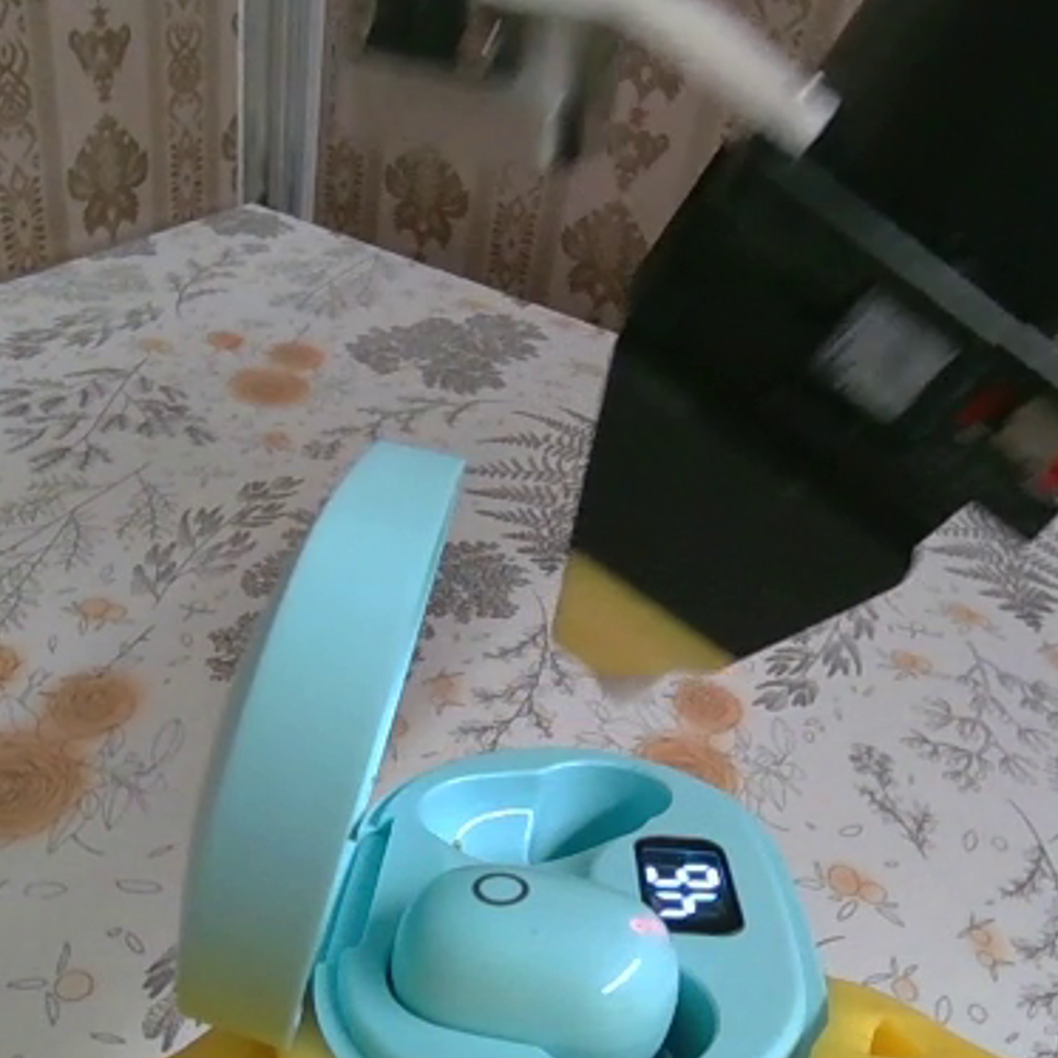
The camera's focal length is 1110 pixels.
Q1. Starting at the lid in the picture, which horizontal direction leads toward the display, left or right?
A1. Right

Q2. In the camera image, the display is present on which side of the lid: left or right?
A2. Right

